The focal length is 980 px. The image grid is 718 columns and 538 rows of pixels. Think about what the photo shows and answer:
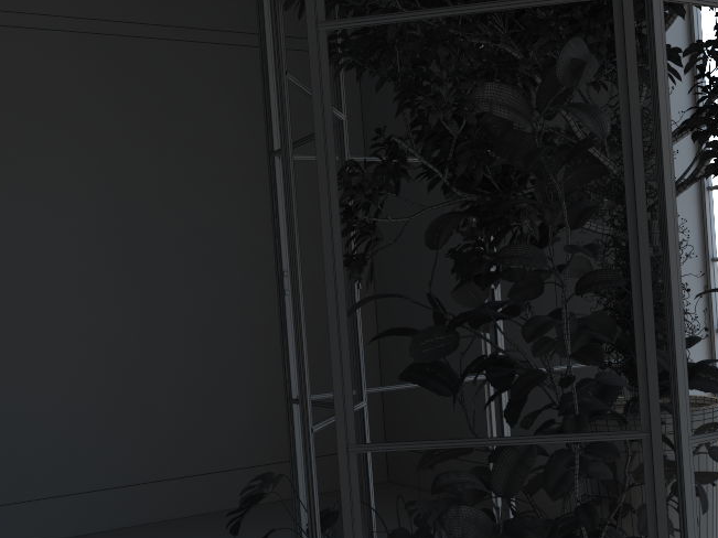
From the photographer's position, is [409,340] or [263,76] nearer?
[263,76]

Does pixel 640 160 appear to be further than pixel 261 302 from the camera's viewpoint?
No

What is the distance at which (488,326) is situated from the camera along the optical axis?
3649mm

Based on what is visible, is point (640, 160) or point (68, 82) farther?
point (68, 82)

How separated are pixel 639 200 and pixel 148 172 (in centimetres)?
593

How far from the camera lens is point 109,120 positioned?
7700mm

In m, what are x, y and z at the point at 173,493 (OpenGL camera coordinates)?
(-1.45, -1.76, -7.69)

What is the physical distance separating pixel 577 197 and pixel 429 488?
5.34 metres

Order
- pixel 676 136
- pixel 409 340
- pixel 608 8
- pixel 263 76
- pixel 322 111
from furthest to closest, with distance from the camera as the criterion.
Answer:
pixel 409 340, pixel 263 76, pixel 676 136, pixel 608 8, pixel 322 111

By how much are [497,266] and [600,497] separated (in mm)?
903

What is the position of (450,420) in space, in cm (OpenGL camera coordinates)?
(72, -119, -761)

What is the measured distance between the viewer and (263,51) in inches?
178

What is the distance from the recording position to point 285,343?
446cm

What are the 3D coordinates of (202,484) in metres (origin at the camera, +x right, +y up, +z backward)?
(-1.24, -1.72, -7.80)

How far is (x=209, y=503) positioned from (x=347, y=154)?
4779 millimetres

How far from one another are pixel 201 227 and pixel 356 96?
6.11 ft

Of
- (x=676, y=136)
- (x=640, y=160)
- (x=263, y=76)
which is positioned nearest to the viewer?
(x=640, y=160)

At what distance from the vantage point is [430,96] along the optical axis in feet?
9.60

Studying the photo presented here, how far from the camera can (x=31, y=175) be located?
7.41 m

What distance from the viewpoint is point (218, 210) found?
804 centimetres

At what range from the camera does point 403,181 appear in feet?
26.6

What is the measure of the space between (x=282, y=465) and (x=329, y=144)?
592 cm

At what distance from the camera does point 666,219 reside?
237cm
